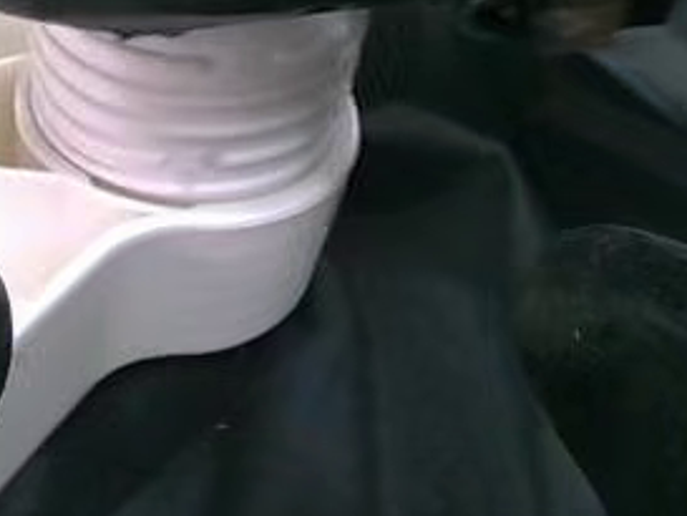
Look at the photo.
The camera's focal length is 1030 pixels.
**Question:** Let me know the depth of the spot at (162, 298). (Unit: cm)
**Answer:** 13.9cm

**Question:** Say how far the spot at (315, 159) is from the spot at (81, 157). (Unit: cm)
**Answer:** 3.2cm

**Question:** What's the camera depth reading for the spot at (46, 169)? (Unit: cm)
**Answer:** 12.9cm

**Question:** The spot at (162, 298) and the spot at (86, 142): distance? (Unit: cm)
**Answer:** 2.5cm

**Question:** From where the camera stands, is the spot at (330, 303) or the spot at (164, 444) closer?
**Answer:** the spot at (164, 444)

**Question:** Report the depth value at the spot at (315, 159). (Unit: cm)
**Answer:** 14.0cm

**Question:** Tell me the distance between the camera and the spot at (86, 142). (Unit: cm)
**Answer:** 12.7cm

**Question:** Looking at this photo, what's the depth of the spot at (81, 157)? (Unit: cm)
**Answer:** 12.8cm

